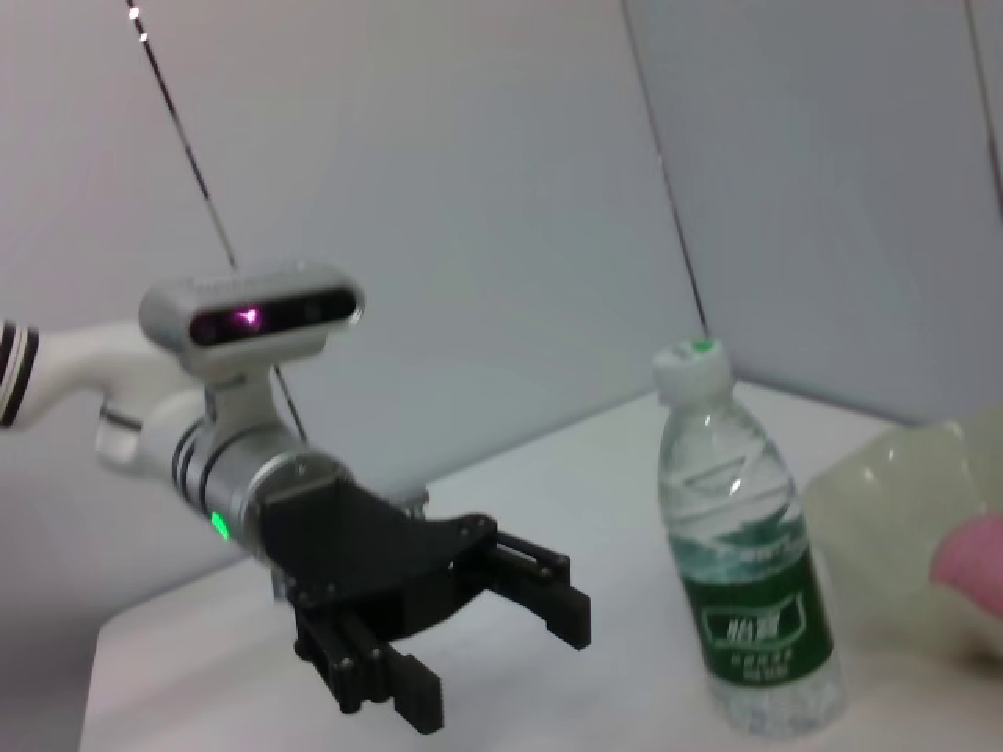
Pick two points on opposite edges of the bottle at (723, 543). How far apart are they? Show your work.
Actual span ~ 5.7 cm
Edges: (674, 556), (804, 522)
Apparent span = sqrt((804 - 674)**2 + (556 - 522)**2) = 134 px
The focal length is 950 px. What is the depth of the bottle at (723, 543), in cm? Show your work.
Distance from the camera = focal length * actual span / apparent span = 950 * 5.7 / 134 = 40.4 cm
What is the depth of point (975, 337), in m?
0.60
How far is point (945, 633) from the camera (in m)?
0.41
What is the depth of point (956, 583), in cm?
41.5
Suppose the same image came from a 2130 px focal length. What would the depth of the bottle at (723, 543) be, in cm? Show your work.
Distance from the camera = focal length * actual span / apparent span = 2130 * 5.7 / 134 = 90.6 cm
